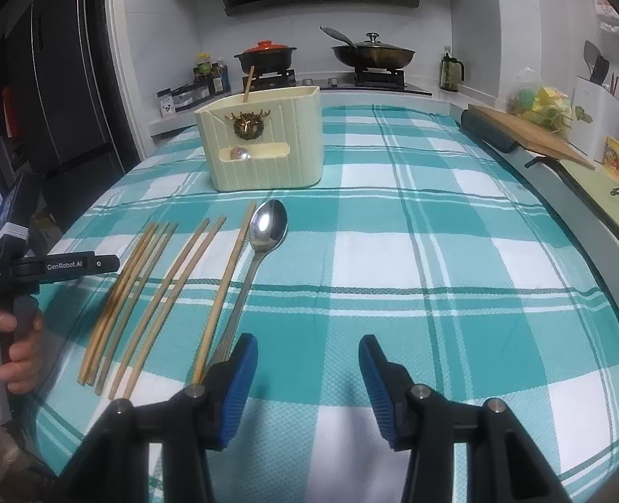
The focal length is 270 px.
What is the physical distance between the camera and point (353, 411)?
13.8cm

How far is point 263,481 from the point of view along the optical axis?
0.345 ft

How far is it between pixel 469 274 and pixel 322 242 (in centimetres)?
14.5

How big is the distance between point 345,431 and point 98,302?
0.895ft

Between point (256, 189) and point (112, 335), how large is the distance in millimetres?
257

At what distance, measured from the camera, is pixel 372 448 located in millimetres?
118

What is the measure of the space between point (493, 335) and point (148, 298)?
0.303 m

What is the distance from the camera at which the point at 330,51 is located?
1.015 meters

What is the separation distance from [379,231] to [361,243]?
28 millimetres

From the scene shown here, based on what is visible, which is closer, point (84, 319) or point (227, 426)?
point (227, 426)

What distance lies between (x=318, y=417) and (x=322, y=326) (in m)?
0.068

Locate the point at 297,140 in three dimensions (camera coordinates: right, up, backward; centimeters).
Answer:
(-1.4, 13.6, -30.5)

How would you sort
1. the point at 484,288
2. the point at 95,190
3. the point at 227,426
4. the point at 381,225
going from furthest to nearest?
the point at 95,190 → the point at 381,225 → the point at 484,288 → the point at 227,426

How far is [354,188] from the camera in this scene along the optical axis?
1.106 feet

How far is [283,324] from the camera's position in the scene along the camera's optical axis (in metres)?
0.192

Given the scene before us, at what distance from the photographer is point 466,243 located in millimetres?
242

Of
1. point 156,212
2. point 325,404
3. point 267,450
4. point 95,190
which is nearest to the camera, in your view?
point 267,450

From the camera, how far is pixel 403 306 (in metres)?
0.195

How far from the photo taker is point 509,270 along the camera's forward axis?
209mm

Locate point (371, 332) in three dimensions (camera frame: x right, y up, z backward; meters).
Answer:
(0.044, -0.057, -0.180)

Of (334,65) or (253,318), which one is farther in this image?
(334,65)

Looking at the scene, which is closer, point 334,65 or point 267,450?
point 267,450

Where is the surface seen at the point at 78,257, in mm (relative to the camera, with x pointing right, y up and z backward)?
(-192, -1, -159)
